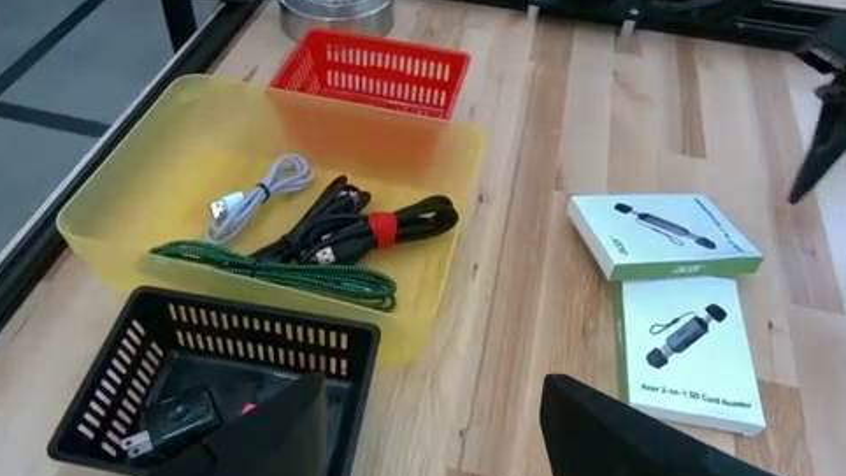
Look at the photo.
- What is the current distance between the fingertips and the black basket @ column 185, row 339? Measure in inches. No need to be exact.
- 12 inches.
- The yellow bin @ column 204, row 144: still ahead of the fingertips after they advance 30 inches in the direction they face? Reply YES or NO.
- NO.
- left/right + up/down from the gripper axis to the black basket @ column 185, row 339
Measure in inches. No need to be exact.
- Left 6 inches; down 4 inches.
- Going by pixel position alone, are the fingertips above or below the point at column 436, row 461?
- Above.
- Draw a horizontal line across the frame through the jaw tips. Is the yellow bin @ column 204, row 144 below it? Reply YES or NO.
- NO.
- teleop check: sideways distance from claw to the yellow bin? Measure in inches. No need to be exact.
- Left 7 inches.
